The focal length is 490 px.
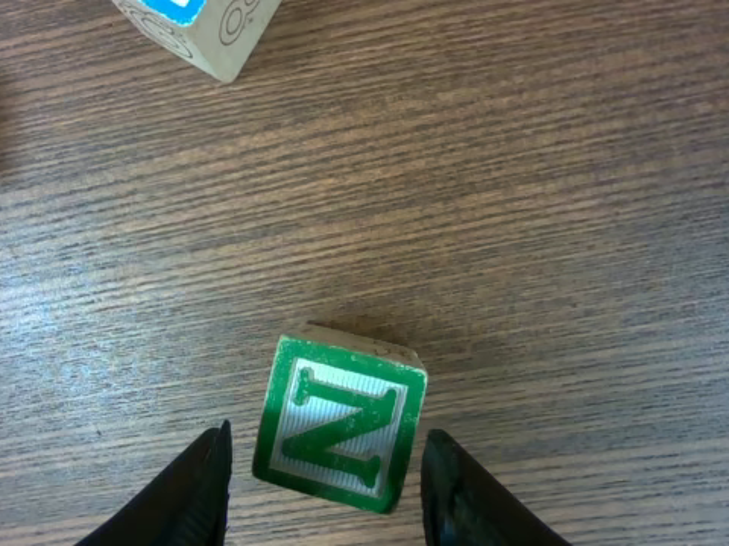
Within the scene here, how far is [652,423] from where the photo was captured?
12.3 centimetres

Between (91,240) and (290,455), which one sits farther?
(91,240)

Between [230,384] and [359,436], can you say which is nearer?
[359,436]

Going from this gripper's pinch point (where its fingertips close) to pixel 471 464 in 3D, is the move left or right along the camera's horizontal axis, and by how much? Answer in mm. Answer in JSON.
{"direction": "right", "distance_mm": 24}

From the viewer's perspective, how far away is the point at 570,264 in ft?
0.407

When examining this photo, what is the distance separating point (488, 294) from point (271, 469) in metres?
0.066

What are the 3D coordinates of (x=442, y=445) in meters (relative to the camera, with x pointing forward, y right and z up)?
(0.084, 0.013, -0.029)

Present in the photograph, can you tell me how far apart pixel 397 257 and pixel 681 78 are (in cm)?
8.1

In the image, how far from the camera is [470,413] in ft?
0.407

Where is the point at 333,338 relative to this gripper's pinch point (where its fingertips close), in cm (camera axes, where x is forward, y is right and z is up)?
(1.0, 0.1, 2.1)

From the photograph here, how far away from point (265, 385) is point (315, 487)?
0.037 m

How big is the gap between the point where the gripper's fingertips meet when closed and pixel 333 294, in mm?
42

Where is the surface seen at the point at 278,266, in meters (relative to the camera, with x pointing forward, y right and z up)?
(0.126, -0.022, 0.002)

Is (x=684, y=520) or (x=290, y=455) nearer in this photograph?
(x=290, y=455)

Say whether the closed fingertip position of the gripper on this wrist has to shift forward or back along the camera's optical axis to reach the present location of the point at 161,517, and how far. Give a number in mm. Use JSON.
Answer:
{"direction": "back", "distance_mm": 36}

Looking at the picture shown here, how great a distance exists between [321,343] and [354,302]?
1.22 inches

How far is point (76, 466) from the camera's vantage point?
4.97 inches

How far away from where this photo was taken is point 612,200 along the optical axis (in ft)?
0.407

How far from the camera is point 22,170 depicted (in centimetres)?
12.8

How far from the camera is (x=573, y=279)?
12.4 centimetres

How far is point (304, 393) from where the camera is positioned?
94 mm

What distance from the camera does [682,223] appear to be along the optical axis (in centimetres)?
12.3

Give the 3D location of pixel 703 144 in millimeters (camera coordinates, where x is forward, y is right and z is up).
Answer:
(124, 81, 31)

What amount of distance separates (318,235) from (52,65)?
0.289ft

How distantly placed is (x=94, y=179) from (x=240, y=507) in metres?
0.095
